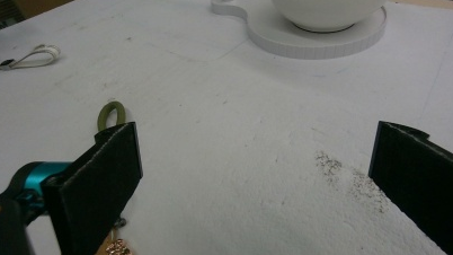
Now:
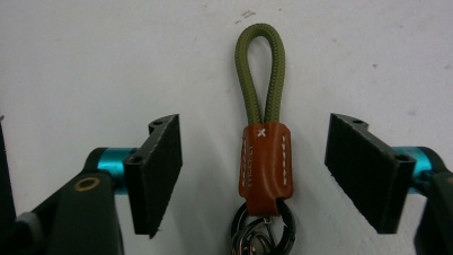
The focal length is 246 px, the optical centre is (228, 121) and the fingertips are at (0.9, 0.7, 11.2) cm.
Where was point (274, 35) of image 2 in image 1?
[118, 105]
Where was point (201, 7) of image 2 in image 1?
[81, 104]
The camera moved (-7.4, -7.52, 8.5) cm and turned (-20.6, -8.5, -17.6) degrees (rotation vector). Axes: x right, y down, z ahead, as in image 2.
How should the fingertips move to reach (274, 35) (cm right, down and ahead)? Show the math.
Same point in image 1: (118, 105)
Lens distortion: small
Without the rotation = (118, 105) rotated by (20.6, 8.5, 17.6) degrees = (174, -16)
Shift in x = 174 - 274 = -100 px
Pixels from centre = 174 - 228 = -54 px
Depth = (focal length × move right - pixels from centre × move ahead) / shift = (246 × (-7.4) - (-54) × 8.5) / (-100) = (-1820.4 - (-459)) / (-100) = -1361.4 / (-100) = 13.6 cm
Right of the camera = (x - centre x) × depth / focal length = (274 - 228) × 13.6 / 246 = 2.5 cm
Down from the camera = (y - centre y) × depth / focal length = (35 - 121) × 13.6 / 246 = -4.8 cm
From the fingertips = (right, down, depth) - fingertips = (2.5, -4.8, 13.6) - (0.9, 0.7, 11.2) = (1.6, -5.5, 2.4) cm
Between the fingers? no
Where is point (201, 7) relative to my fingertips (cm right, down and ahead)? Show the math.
Same point in image 1: (81, 104)
Lens distortion: small
Without the rotation = (81, 104) rotated by (20.6, 8.5, 17.6) degrees = (138, -28)
Shift in x = 138 - 201 = -63 px
Pixels from centre = 138 - 228 = -90 px
Depth = (focal length × move right - pixels from centre × move ahead) / shift = (246 × (-7.4) - (-90) × 8.5) / (-63) = (-1820.4 - (-765)) / (-63) = -1055.4 / (-63) = 16.8 cm
Right of the camera = (x - centre x) × depth / focal length = (201 - 228) × 16.8 / 246 = -1.8 cm
Down from the camera = (y - centre y) × depth / focal length = (7 - 121) × 16.8 / 246 = -7.8 cm
From the fingertips = (right, down, depth) - fingertips = (-1.8, -7.8, 16.8) - (0.9, 0.7, 11.2) = (-2.7, -8.5, 5.6) cm
Between the fingers? no
